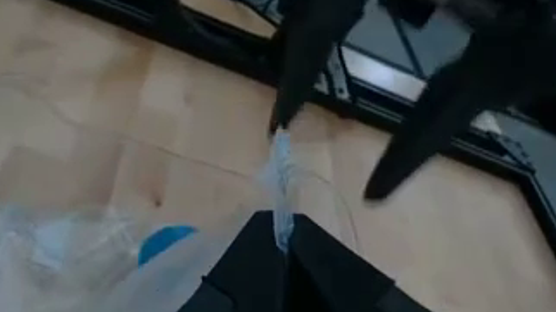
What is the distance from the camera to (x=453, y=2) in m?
0.21

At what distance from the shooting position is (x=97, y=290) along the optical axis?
363 millimetres

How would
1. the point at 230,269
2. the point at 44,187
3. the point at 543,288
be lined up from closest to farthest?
the point at 230,269 < the point at 44,187 < the point at 543,288

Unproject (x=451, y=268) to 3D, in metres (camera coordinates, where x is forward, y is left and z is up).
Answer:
(0.583, -0.172, -0.112)

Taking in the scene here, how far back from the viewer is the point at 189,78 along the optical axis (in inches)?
23.74

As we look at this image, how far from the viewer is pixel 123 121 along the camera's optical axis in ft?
1.65

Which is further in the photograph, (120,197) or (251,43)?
(251,43)

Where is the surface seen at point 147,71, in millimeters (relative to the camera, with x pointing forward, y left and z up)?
(578, 139, 89)

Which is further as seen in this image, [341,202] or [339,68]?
[339,68]

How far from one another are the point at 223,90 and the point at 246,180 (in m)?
0.13

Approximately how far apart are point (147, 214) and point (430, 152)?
0.30 meters

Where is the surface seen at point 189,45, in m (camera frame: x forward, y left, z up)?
(0.644, 0.105, 0.129)

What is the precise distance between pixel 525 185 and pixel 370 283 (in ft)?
2.53

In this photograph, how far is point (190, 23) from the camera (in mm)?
639

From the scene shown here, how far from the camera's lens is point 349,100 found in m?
0.70

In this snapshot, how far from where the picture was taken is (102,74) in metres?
0.54

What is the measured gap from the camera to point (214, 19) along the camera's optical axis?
696mm

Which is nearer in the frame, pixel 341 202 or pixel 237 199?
pixel 237 199

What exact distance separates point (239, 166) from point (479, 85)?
36.4 centimetres

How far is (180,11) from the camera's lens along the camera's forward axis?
2.057 ft

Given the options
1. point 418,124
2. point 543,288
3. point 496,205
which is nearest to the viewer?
point 418,124

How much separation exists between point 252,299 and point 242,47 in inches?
24.47

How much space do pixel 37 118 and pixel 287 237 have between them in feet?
1.38
